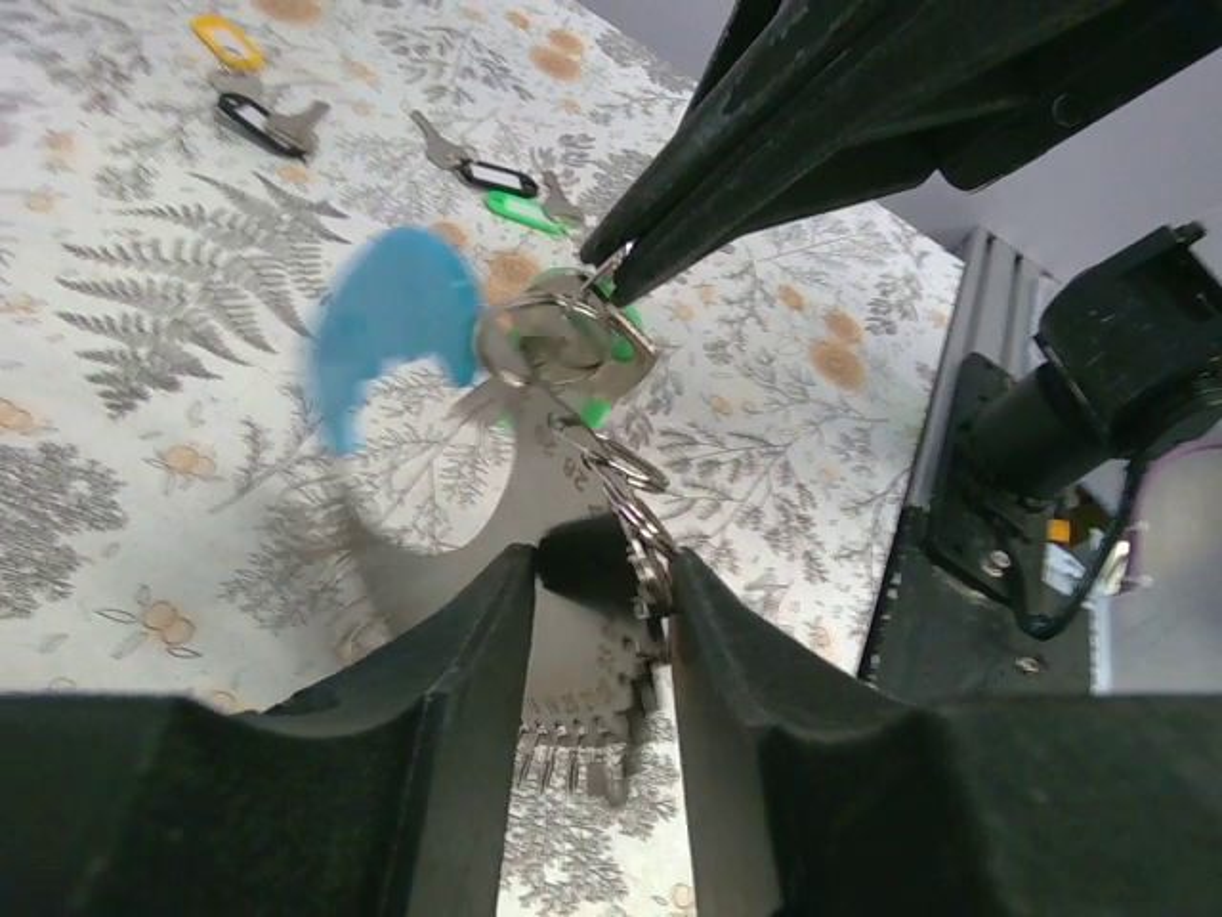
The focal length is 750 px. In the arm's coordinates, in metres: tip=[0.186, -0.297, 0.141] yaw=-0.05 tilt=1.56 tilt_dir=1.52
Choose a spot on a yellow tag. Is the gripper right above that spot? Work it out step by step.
Yellow tag: at (218, 33)
Spot straight below the gripper: (596, 561)
Gap right in the image ≈ -0.185 m
Gap up in the image ≈ 0.363 m
Image right, in the arm's axes = (cos(yaw), sin(yaw)) = (cos(-0.05), sin(-0.05)) = (0.999, -0.050)
Image up, in the arm's axes = (-sin(yaw), cos(yaw)) = (0.050, 0.999)
Move = gap right × image right + gap up × image up = -0.185 × (0.999, -0.050) + 0.363 × (0.050, 0.999) = (-0.167, 0.372) m
New position = tip + move = (0.186, -0.297) + (-0.167, 0.372) = (0.019, 0.075) m
Length of the move = √((-0.167)² + 0.372²) = 0.408 m
Lined up (within 0.02 m)? 0.408 ≥ 0.02, so no
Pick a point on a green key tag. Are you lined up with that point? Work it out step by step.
Green key tag: at (506, 205)
Spot straight below the gripper: (596, 561)
Gap right in the image ≈ -0.013 m
Gap up in the image ≈ 0.297 m
Image right, in the arm's axes = (cos(yaw), sin(yaw)) = (cos(-0.05), sin(-0.05)) = (0.999, -0.050)
Image up, in the arm's axes = (-sin(yaw), cos(yaw)) = (0.050, 0.999)
Move = gap right × image right + gap up × image up = -0.013 × (0.999, -0.050) + 0.297 × (0.050, 0.999) = (0.002, 0.297) m
New position = tip + move = (0.186, -0.297) + (0.002, 0.297) = (0.188, 0.000) m
Length of the move = √(0.002² + 0.297²) = 0.297 m
Lined up (within 0.02 m)? 0.297 ≥ 0.02, so no
